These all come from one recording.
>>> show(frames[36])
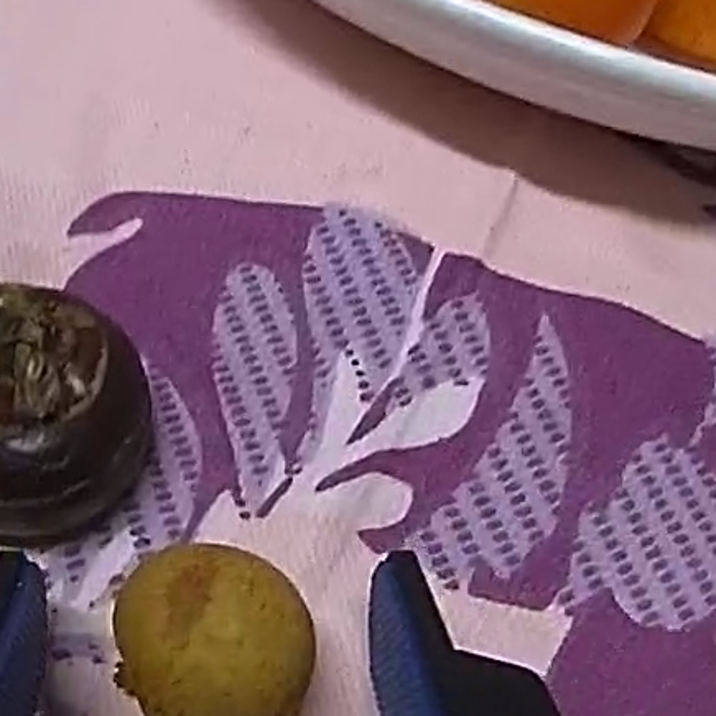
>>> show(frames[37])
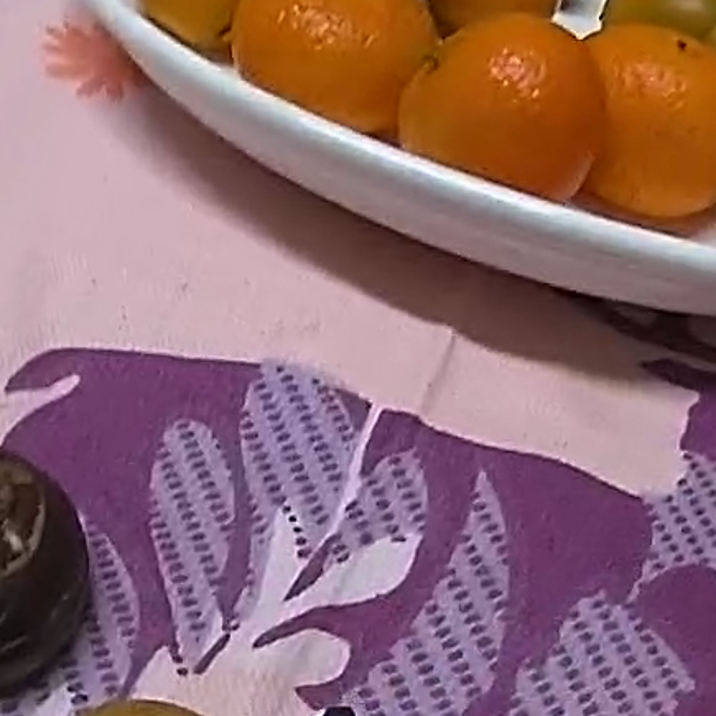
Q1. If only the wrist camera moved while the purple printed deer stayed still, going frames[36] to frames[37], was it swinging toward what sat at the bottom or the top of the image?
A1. The top

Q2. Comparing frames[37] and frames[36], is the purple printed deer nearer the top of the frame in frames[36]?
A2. Yes

